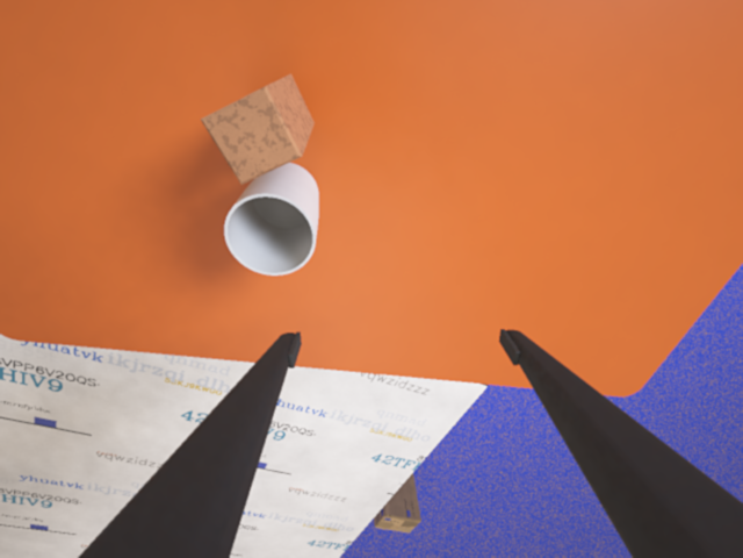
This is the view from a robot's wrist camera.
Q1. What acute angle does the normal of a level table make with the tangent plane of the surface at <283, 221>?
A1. 88°

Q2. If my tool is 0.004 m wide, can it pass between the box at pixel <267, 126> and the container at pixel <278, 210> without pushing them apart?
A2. yes

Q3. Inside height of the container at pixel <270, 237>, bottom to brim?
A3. 0.042 m

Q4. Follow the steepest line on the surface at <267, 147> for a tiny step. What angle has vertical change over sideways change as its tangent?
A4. 0°

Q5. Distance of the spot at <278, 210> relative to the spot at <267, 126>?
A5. 0.075 m

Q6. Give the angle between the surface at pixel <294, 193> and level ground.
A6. 90°

